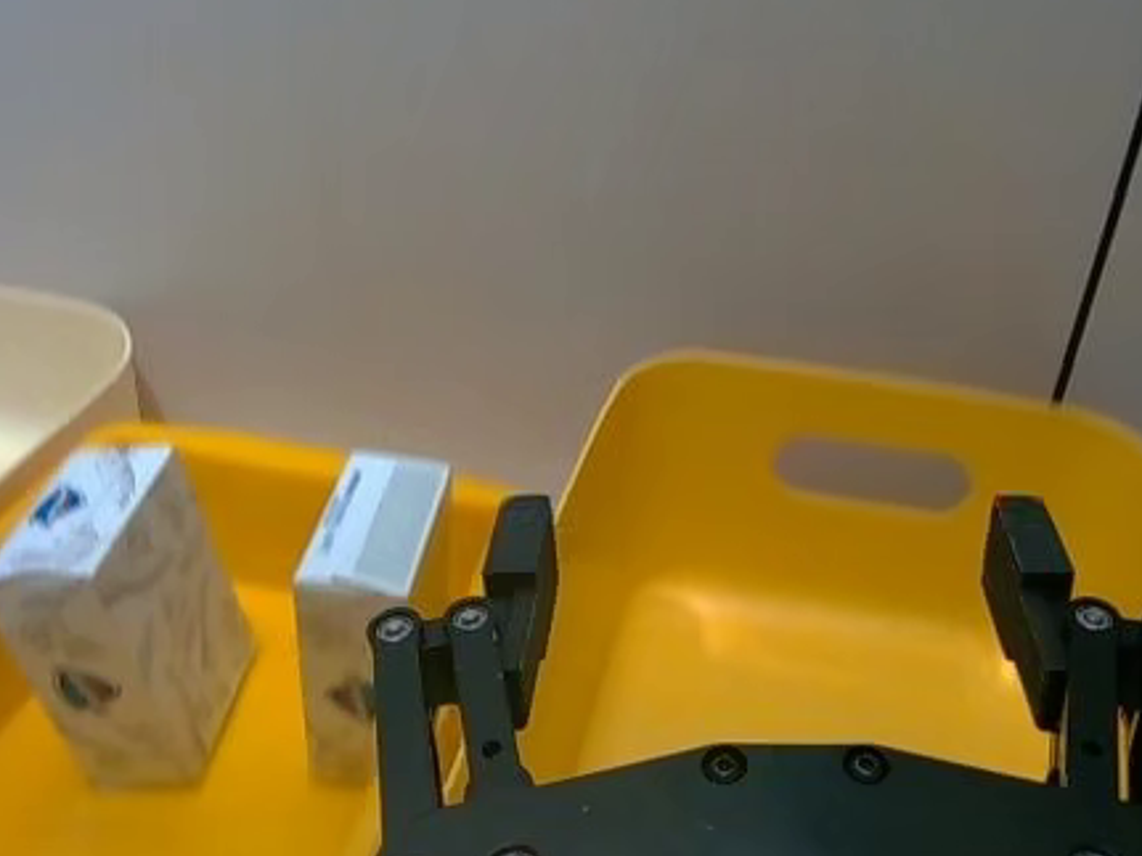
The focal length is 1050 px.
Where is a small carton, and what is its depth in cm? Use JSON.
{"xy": [112, 605], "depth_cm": 30.8}
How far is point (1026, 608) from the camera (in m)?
0.154
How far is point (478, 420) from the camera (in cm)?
46.9
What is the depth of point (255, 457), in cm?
40.1
